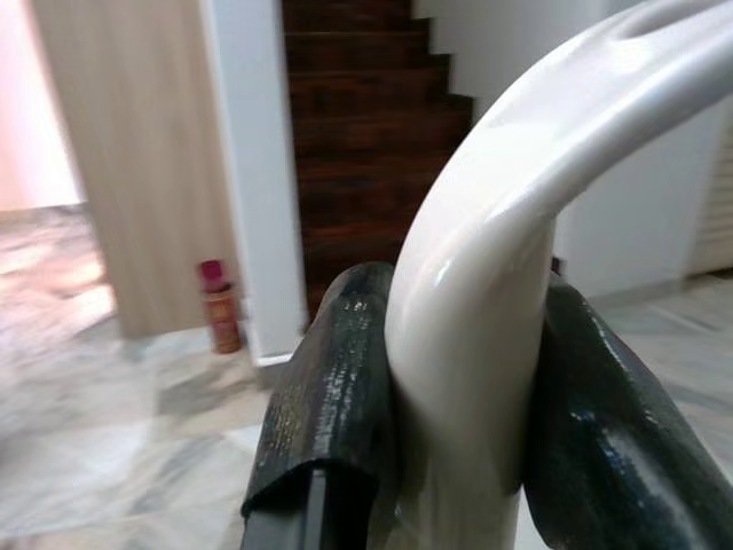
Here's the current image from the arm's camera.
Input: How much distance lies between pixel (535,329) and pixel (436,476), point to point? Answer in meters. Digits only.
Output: 0.025
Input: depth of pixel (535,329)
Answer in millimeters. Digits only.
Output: 58
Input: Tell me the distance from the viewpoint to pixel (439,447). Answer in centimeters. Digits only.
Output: 6.2
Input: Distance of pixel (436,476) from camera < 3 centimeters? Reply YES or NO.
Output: NO
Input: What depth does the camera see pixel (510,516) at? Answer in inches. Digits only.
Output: 2.9
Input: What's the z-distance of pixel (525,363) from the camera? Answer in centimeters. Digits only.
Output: 5.9
